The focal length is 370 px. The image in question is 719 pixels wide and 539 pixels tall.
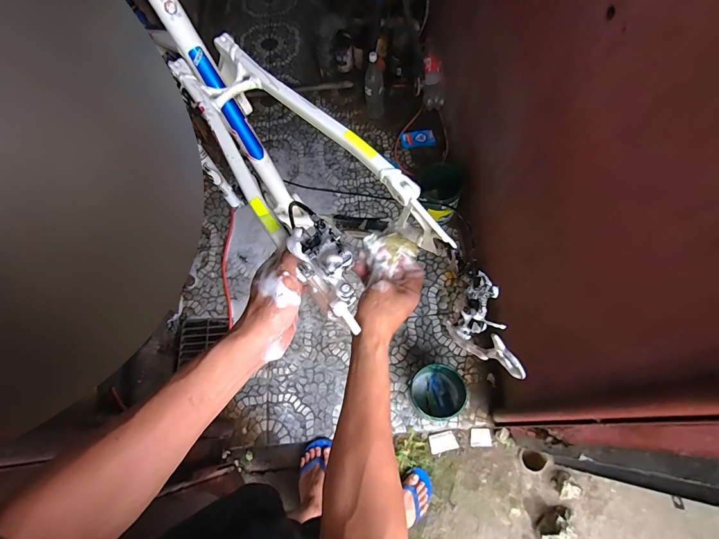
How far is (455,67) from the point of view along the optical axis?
1.37 m

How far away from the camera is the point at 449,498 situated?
3.924 ft

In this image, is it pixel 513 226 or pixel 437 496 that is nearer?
pixel 513 226

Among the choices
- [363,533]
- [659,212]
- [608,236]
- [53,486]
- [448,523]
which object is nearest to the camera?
[53,486]

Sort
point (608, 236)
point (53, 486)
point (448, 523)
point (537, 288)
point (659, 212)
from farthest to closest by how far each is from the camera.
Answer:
point (448, 523) > point (537, 288) > point (608, 236) > point (659, 212) > point (53, 486)

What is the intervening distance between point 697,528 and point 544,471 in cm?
45.3

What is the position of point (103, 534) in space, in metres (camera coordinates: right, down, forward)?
(-0.209, 0.216, 0.303)

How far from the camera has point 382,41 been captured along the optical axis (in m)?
1.75

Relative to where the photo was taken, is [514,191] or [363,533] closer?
[363,533]

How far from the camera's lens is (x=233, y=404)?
131.2cm

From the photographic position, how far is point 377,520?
1.190 feet

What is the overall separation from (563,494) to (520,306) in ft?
2.02

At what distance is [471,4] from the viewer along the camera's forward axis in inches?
44.76

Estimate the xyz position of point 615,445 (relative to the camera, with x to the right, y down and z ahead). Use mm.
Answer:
(466, 320, 674)

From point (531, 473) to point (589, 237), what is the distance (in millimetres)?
872

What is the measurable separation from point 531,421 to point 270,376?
0.86 m

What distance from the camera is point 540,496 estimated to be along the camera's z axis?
47.24 inches

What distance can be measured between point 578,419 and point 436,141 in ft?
4.17

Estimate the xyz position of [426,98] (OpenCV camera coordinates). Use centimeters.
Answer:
(27.4, -69.8, 151.5)

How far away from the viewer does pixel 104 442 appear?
30.9cm

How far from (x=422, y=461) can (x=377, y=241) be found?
3.306 ft

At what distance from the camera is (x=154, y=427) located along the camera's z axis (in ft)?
1.06

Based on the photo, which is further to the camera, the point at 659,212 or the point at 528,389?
the point at 528,389
